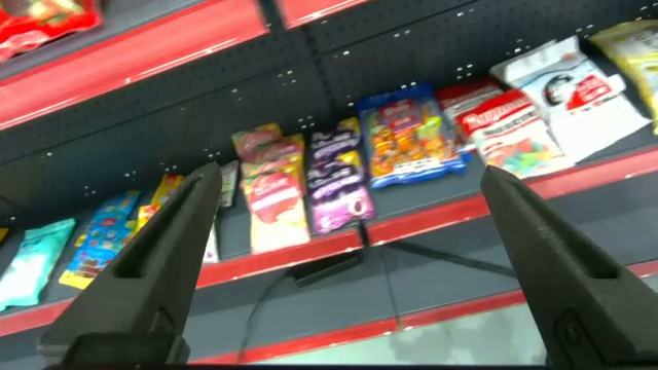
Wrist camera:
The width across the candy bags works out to 11.8cm.
